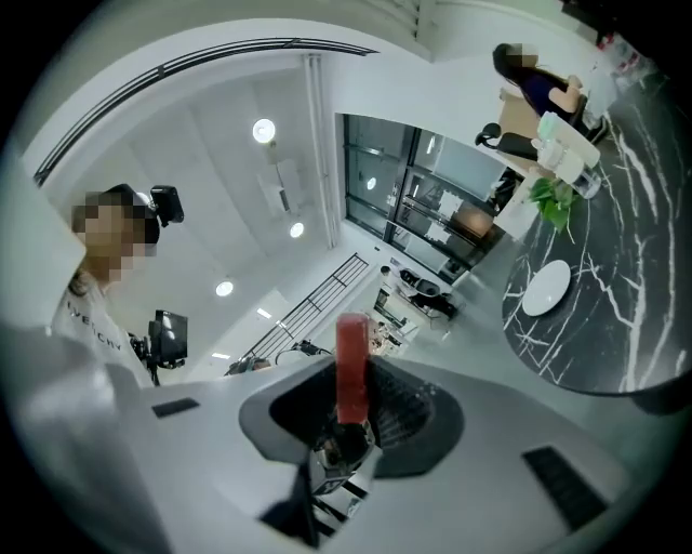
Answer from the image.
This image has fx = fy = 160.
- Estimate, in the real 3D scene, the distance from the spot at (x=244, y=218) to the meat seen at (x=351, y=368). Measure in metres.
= 4.77
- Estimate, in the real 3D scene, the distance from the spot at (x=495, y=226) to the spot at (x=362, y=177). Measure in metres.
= 3.61
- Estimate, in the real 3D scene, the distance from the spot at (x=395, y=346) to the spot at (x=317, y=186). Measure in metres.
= 5.59
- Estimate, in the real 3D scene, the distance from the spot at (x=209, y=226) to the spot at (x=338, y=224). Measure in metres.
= 4.19
